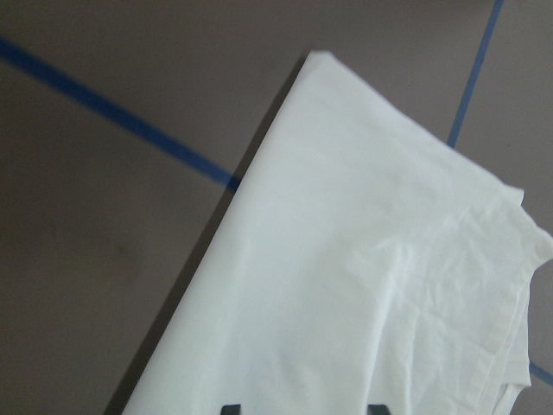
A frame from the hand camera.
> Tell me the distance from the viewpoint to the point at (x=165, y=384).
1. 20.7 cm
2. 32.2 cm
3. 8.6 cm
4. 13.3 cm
1. 20.7 cm
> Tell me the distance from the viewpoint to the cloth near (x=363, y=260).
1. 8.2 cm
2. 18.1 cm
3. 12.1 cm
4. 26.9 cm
4. 26.9 cm
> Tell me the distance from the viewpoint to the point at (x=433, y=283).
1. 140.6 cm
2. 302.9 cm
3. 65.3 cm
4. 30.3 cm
4. 30.3 cm
